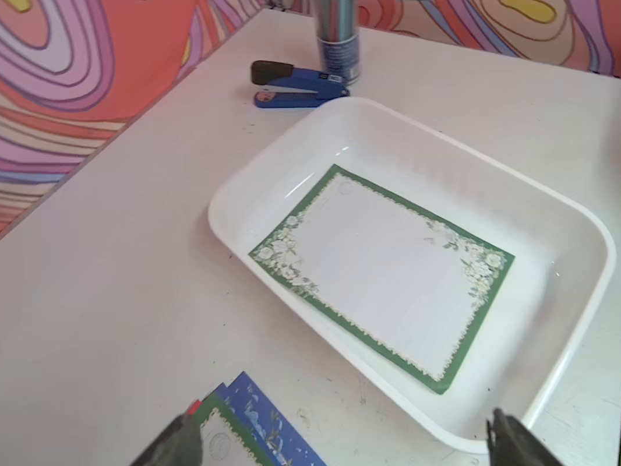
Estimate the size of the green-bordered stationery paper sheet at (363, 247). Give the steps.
Physical size ≈ 24.4 cm
Edges: (299, 202), (479, 327)
Apparent size = √((479 − 299)² + (327 − 202)²) = 219 px
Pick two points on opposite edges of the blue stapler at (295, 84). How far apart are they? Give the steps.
Physical size ≈ 14.0 cm
Edges: (254, 84), (345, 84)
Apparent size = 345 − 254 = 91 px
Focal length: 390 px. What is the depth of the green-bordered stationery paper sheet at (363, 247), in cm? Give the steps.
Depth = focal length × physical size / apparent size = 390 × 24.4 / 219 = 43.5 cm
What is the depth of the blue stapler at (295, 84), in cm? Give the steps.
Depth = focal length × physical size / apparent size = 390 × 14.0 / 91 = 60.0 cm
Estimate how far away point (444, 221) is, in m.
0.454
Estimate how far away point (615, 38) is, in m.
0.620
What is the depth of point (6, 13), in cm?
48.3
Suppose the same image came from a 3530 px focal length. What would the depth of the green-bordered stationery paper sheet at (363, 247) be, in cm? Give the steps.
Depth = focal length × physical size / apparent size = 3530 × 24.4 / 219 = 393.3 cm
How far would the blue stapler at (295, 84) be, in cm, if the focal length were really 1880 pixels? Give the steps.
Depth = focal length × physical size / apparent size = 1880 × 14.0 / 91 = 289.2 cm
